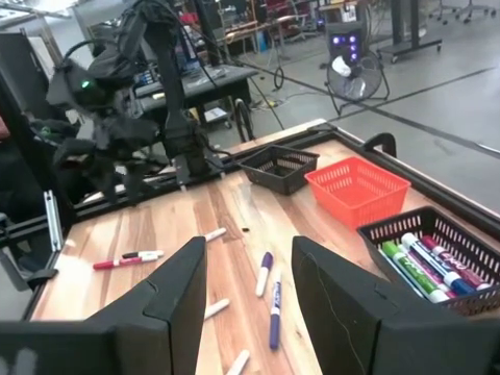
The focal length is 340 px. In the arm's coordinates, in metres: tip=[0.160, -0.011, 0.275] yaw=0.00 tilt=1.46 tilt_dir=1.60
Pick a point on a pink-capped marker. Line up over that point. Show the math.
Pink-capped marker: at (268, 260)
Where the gripper would land: below the picture
Error right in the picture ≈ 0.006 m
Error up in the picture ≈ 0.335 m
Picture right, in the arm's axes = (cos(yaw), sin(yaw)) = (cos(0.00), sin(0.00)) = (1.000, 0.000)
Picture up, in the arm's axes = (-sin(yaw), cos(yaw)) = (0.000, 1.000)
Move = error right * picture right + error up * picture up = 0.006 * (1.000, 0.000) + 0.335 * (0.000, 1.000) = (0.006, 0.335) m
Target = tip + move = (0.160, -0.011) + (0.006, 0.335) = (0.166, 0.324) m
Length of the move = sqrt(0.006^2 + 0.335^2) = 0.335 m
Lined up to begin with (within 0.02 m)? 0.335 >= 0.02, so no
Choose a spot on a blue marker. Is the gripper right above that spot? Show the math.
Blue marker: at (274, 329)
Where the gripper would land: below the picture
Error right in the picture ≈ -0.003 m
Error up in the picture ≈ 0.206 m
Picture right, in the arm's axes = (cos(yaw), sin(yaw)) = (cos(0.00), sin(0.00)) = (1.000, 0.000)
Picture up, in the arm's axes = (-sin(yaw), cos(yaw)) = (0.000, 1.000)
Move = error right * picture right + error up * picture up = -0.003 * (1.000, 0.000) + 0.206 * (0.000, 1.000) = (-0.003, 0.206) m
Target = tip + move = (0.160, -0.011) + (-0.003, 0.206) = (0.157, 0.195) m
Length of the move = sqrt((-0.003)^2 + 0.206^2) = 0.206 m
Lined up (within 0.02 m)? 0.206 >= 0.02, so no
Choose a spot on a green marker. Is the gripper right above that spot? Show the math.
Green marker: at (418, 277)
Where the gripper would land: below the picture
Error right in the picture ≈ 0.180 m
Error up in the picture ≈ 0.225 m
Picture right, in the arm's axes = (cos(yaw), sin(yaw)) = (cos(0.00), sin(0.00)) = (1.000, 0.000)
Picture up, in the arm's axes = (-sin(yaw), cos(yaw)) = (0.000, 1.000)
Move = error right * picture right + error up * picture up = 0.180 * (1.000, 0.000) + 0.225 * (0.000, 1.000) = (0.180, 0.225) m
Target = tip + move = (0.160, -0.011) + (0.180, 0.225) = (0.340, 0.214) m
Length of the move = sqrt(0.180^2 + 0.225^2) = 0.288 m
Lined up (within 0.02 m)? 0.288 >= 0.02, so no
